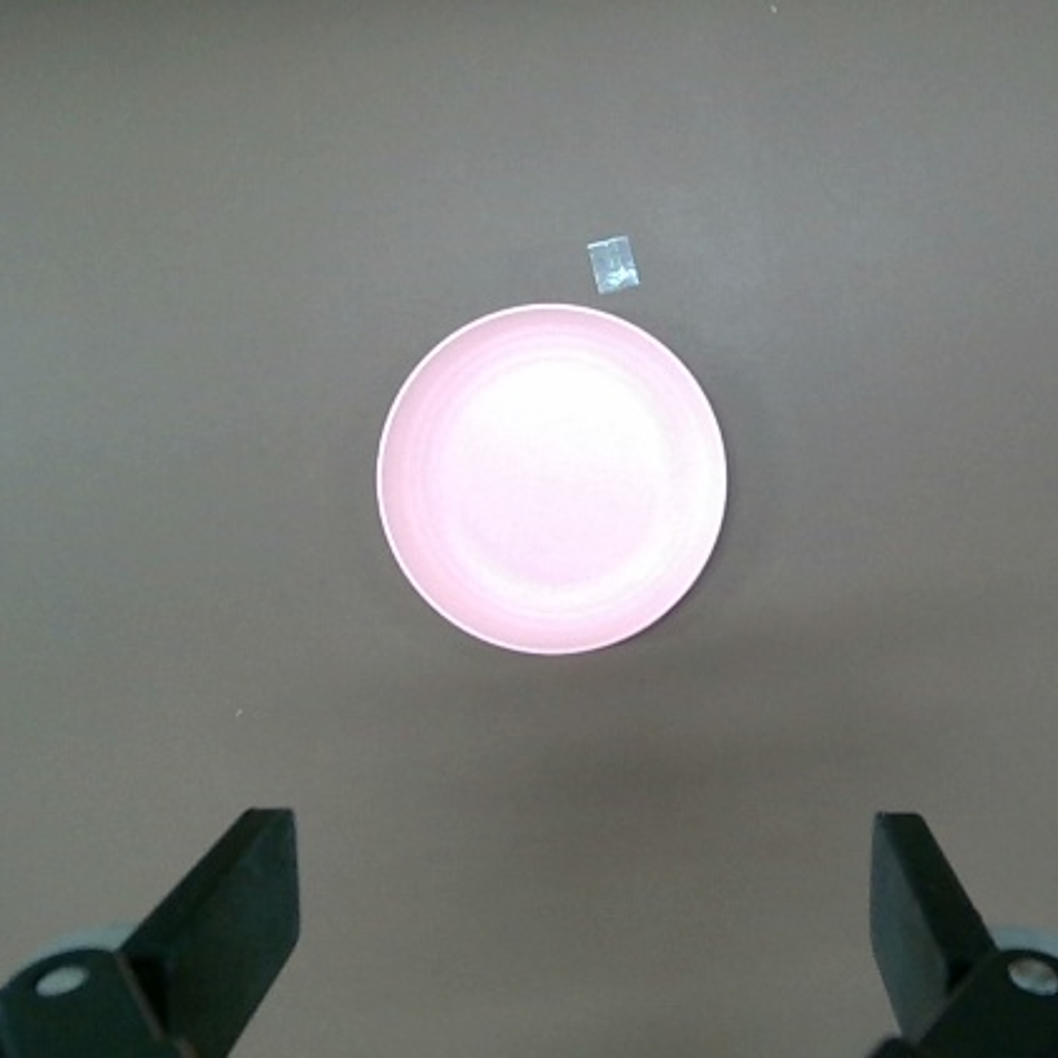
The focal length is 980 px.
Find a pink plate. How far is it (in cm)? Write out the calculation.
Location: (554, 448)
Opposite edges: (551, 305), (551, 654)
Size in pixels = 654 - 305 = 349 px
True size ~ 19.5 cm
Distance from the camera = focal length * true size / size in pixels = 980 * 19.5 / 349 = 54.8 cm
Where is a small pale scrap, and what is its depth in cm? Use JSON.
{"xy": [609, 255], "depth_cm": 55.8}
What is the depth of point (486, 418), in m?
0.553
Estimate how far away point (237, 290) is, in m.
0.565
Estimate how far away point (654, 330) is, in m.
0.560
